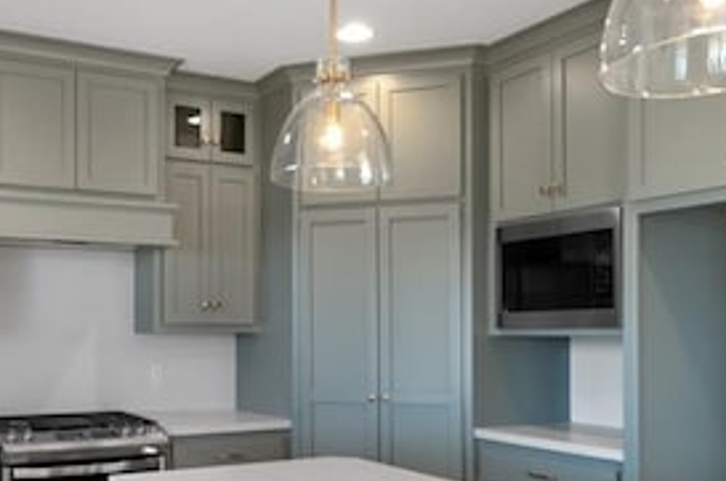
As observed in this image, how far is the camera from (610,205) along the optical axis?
3.39 m

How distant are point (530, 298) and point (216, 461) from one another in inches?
62.7

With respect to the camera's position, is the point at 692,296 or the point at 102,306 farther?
the point at 102,306

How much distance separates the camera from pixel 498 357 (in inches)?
152

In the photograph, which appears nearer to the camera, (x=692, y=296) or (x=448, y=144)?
(x=692, y=296)

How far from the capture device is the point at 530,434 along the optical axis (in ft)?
11.9

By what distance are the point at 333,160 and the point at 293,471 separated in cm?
92

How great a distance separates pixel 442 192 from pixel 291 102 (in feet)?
2.90

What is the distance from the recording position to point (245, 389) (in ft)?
14.3

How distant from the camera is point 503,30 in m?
3.75

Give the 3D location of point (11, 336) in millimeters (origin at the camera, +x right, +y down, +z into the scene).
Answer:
(-1723, 465, 3752)

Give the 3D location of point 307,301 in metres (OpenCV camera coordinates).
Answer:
(-0.29, 0.30, 3.94)

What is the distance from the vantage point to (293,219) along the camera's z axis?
401 centimetres

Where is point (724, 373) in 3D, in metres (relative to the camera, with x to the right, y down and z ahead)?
(1.37, 0.53, 3.38)

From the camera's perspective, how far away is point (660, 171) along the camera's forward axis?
3116 millimetres

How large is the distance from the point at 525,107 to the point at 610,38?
2.22 metres

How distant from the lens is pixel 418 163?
156 inches

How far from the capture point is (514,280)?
3.82 meters

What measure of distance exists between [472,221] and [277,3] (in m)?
1.33

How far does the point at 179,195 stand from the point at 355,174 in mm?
2074
